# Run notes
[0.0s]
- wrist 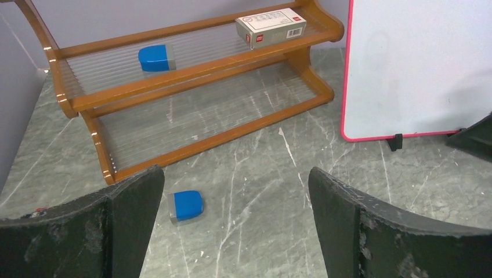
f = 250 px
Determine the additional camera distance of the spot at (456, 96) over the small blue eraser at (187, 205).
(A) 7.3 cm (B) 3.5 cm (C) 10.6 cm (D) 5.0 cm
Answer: (C) 10.6 cm
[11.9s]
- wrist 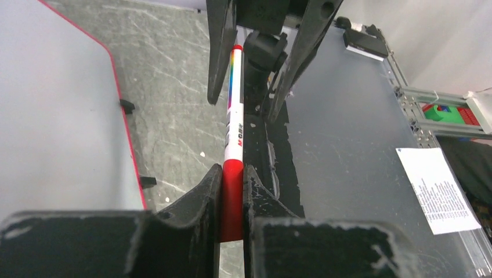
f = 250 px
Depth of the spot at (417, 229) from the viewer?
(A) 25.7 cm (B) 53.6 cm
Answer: (B) 53.6 cm
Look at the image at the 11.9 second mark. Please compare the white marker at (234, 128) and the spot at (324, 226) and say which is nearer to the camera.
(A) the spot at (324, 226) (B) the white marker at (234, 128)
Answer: (A) the spot at (324, 226)
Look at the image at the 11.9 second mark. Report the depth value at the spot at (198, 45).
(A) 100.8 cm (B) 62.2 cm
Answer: (B) 62.2 cm
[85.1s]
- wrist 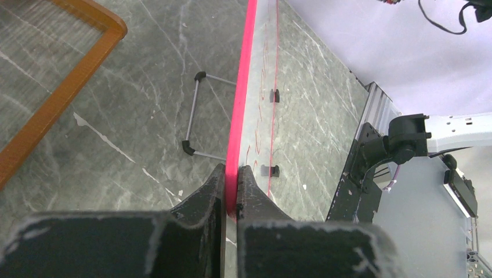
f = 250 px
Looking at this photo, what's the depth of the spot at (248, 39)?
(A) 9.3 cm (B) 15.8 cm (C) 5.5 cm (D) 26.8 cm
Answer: (B) 15.8 cm
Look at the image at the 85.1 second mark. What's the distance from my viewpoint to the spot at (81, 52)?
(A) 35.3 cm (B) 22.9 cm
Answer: (A) 35.3 cm
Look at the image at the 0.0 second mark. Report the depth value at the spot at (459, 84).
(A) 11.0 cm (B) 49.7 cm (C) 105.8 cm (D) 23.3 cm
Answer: (B) 49.7 cm
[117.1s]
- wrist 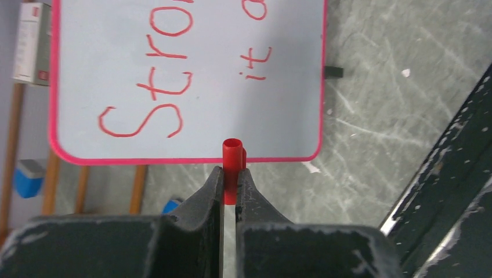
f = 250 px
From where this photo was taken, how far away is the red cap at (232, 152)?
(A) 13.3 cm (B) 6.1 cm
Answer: (A) 13.3 cm
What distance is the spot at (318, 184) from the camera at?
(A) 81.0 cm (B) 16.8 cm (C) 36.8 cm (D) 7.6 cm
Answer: (C) 36.8 cm
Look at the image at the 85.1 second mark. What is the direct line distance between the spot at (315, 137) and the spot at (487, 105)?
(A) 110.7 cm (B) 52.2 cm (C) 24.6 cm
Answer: (B) 52.2 cm
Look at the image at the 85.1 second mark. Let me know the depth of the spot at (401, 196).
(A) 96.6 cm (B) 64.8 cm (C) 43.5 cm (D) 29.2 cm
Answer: (B) 64.8 cm
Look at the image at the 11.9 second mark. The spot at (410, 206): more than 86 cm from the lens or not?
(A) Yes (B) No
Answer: (B) No
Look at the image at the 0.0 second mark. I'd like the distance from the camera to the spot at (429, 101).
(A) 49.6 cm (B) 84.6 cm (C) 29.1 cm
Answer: (A) 49.6 cm
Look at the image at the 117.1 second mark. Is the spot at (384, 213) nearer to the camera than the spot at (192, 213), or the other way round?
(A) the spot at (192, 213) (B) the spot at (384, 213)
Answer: (A) the spot at (192, 213)
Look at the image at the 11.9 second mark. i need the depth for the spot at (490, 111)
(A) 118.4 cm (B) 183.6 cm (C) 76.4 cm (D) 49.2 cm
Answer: (C) 76.4 cm
